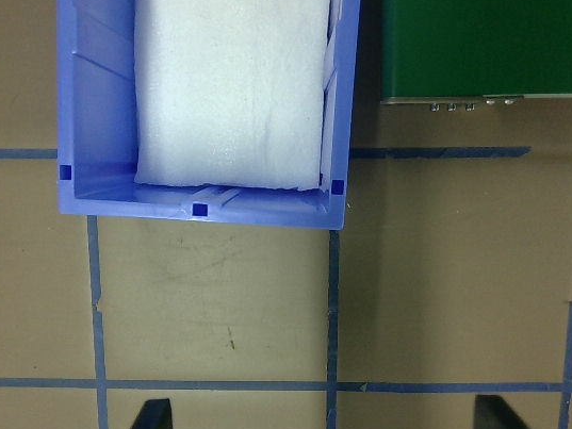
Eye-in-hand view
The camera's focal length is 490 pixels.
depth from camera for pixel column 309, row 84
About 43.6 cm.
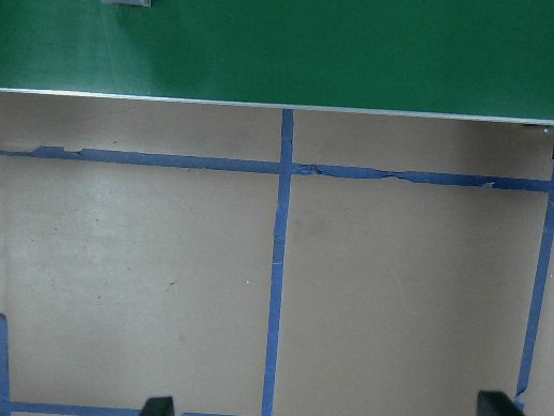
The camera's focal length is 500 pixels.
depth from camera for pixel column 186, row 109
About 42.7 cm.
